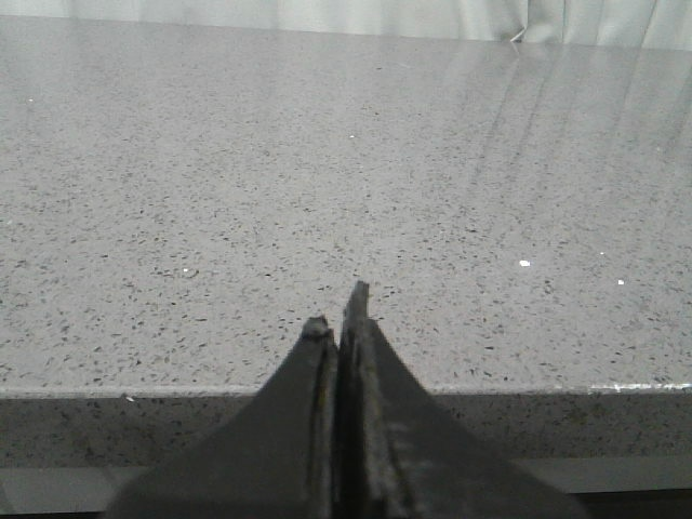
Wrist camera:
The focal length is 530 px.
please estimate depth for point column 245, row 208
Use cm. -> approx. 29.3 centimeters
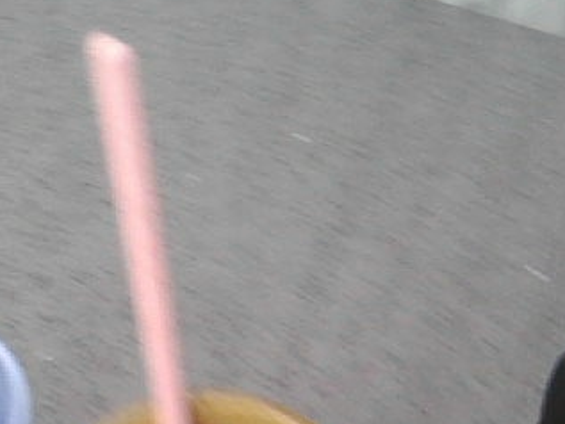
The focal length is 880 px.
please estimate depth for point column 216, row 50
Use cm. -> approx. 57.8 centimeters
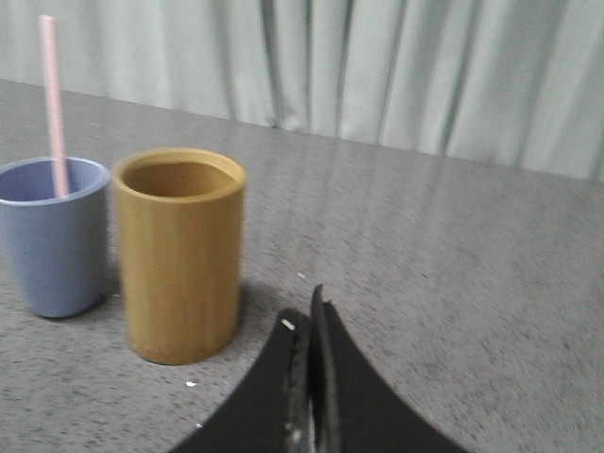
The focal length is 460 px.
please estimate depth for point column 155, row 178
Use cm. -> approx. 32.6 centimeters
